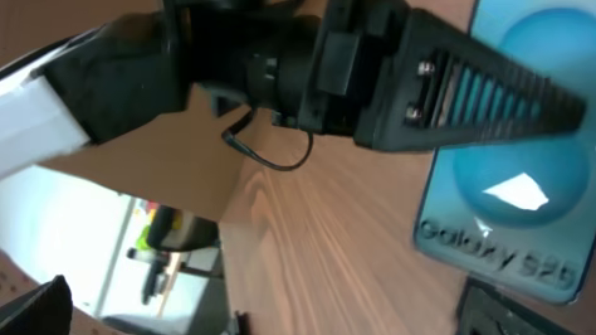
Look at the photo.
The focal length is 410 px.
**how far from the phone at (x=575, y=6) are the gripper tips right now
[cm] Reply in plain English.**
17.1 cm in a straight line.

